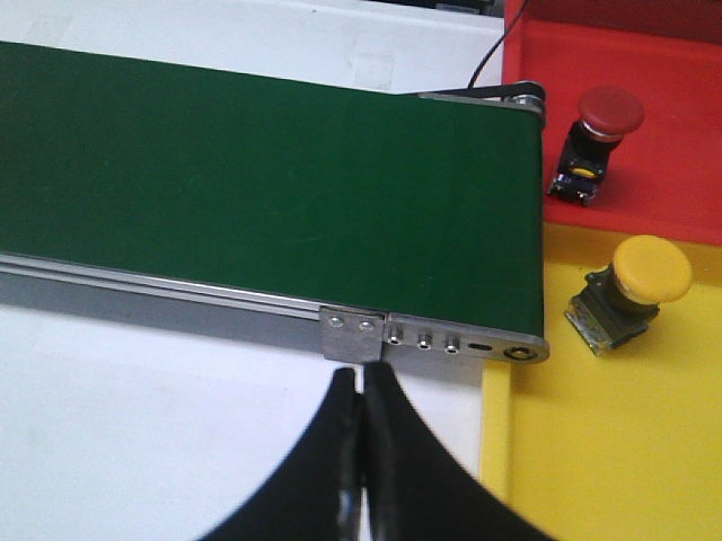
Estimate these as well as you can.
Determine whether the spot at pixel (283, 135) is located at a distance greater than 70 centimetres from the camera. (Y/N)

N

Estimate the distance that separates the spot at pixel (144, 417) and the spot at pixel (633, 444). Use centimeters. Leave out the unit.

27.3

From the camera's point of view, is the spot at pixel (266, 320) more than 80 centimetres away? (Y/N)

N

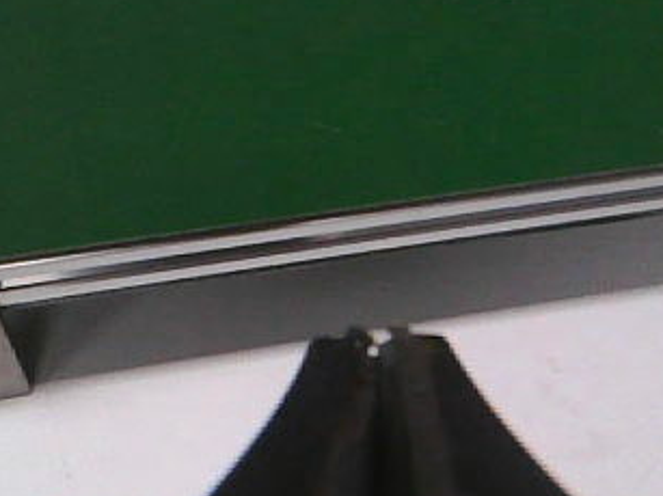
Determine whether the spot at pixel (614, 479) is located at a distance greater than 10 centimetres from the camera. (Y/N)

Y

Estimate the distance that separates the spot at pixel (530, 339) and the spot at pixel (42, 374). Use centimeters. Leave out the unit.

16.0

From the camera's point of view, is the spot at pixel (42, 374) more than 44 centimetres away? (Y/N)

N

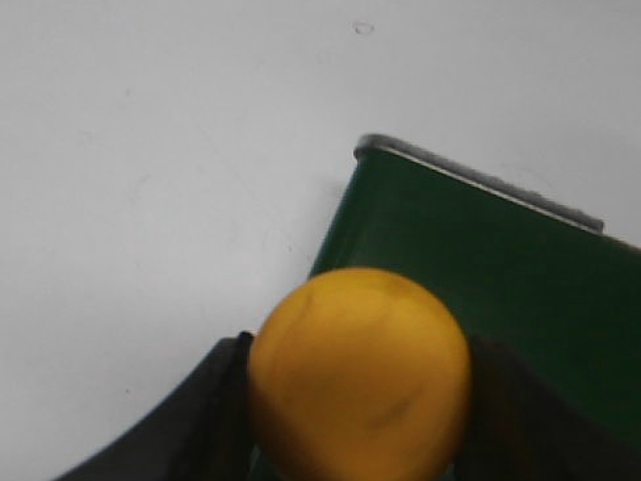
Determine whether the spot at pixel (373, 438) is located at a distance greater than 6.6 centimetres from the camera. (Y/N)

Y

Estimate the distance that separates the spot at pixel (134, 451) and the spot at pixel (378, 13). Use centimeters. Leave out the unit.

24.7

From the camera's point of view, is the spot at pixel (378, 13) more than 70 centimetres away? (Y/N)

N

